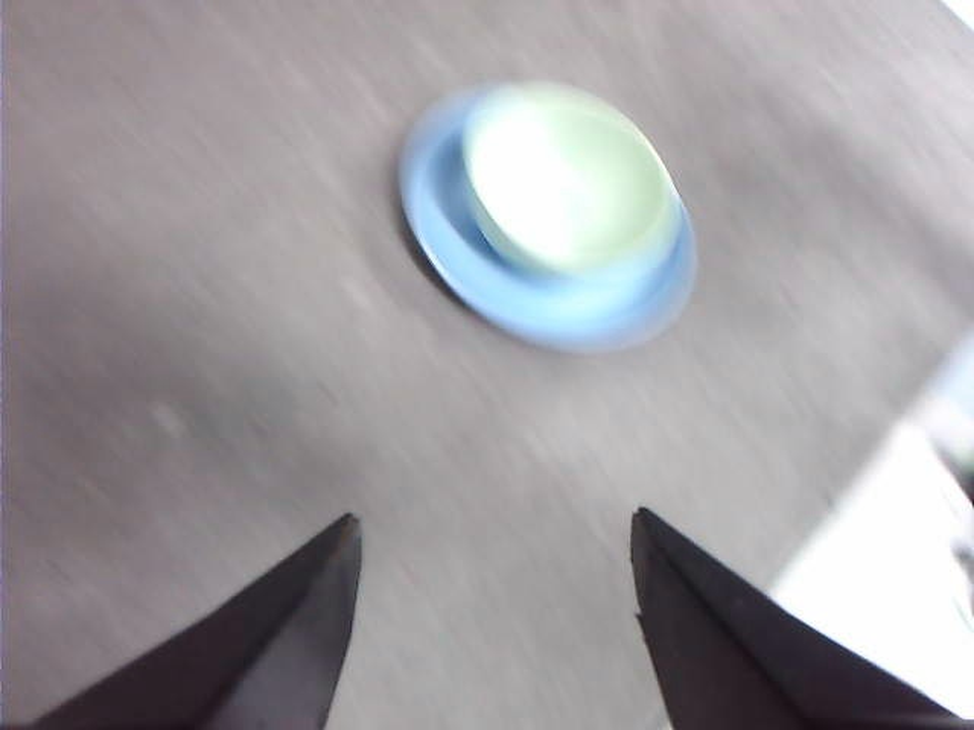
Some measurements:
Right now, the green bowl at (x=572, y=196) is 41 centimetres from the gripper tips.
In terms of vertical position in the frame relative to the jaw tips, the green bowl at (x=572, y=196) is further up.
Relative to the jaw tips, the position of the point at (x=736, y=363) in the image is higher.
